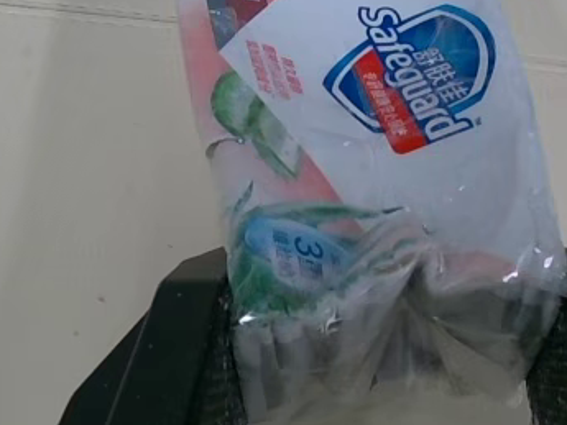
Input: Could you estimate how far the soap pack at pixel (x=350, y=64) is from the camera in m?
Output: About 0.101m.
Input: how far past pixel (x=373, y=424) is pixel (x=50, y=79), depth-wise
Report lengths in m.
Output: About 0.052m.
Input: Which one is closer to the lens, pixel (x=426, y=212) or pixel (x=359, y=15), in this image?
Output: Pixel (x=426, y=212).
Input: Is the camera more than 0.3m away from pixel (x=15, y=117)? Return a boolean.
Output: False
